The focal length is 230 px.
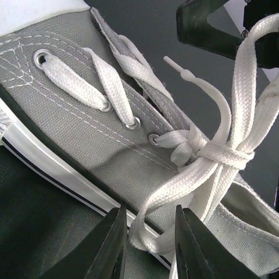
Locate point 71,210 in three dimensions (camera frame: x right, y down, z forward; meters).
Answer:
(-0.037, 0.039, 0.127)

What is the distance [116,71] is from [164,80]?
138 millimetres

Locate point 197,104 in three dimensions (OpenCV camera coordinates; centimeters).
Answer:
(6.9, -4.1, 26.6)

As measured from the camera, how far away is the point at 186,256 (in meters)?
0.070

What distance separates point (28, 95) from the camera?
4.08 inches

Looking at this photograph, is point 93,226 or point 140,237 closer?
point 140,237

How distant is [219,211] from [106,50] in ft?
0.367

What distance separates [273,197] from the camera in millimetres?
310

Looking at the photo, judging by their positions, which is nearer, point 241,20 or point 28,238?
point 28,238

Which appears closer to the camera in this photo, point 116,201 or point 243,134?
point 243,134

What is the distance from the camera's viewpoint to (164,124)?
10.9 cm

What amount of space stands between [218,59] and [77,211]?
33.3cm

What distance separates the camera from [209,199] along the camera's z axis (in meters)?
0.100

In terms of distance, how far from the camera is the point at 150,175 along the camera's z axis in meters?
0.123

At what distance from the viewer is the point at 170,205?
0.411 ft

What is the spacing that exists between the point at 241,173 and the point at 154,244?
0.211 meters

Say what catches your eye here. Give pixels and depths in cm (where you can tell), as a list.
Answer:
- laces (247, 75)
- knot (221, 156): 9.4 cm

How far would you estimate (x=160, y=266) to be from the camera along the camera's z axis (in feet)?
0.497
